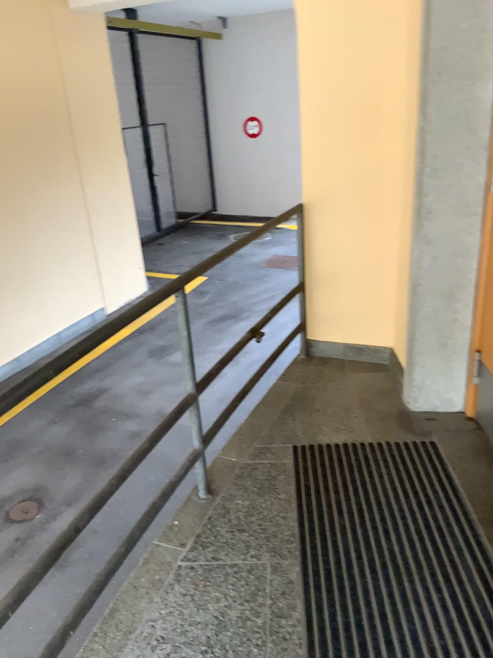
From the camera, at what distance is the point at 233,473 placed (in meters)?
2.36

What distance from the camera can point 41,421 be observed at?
4.55m

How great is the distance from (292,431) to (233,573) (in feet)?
2.87

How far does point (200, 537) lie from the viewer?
202 centimetres

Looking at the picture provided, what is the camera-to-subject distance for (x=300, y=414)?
276 centimetres

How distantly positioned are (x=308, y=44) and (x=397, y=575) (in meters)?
2.43

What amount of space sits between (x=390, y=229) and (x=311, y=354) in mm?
907

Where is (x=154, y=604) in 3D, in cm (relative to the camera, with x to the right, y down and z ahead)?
(-30, 92, 177)

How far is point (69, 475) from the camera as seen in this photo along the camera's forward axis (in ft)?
12.6

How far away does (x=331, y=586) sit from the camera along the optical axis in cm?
178

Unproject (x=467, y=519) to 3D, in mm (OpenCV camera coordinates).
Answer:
(815, 724, 2002)

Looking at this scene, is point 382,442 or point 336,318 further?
point 336,318

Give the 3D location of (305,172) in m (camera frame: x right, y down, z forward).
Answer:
(0.33, -0.82, 2.98)

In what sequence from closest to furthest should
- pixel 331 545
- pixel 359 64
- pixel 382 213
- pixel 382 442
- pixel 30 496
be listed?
1. pixel 331 545
2. pixel 382 442
3. pixel 359 64
4. pixel 382 213
5. pixel 30 496

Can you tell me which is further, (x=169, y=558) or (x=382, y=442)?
(x=382, y=442)

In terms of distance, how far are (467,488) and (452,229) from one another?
1.06 m

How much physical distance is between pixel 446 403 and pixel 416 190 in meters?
1.03

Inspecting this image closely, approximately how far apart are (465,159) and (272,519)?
5.26 ft

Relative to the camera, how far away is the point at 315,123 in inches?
113

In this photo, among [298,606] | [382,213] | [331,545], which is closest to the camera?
[298,606]

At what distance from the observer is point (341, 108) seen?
2.79 meters

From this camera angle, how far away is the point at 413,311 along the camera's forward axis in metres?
2.57

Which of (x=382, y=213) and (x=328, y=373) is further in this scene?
(x=328, y=373)
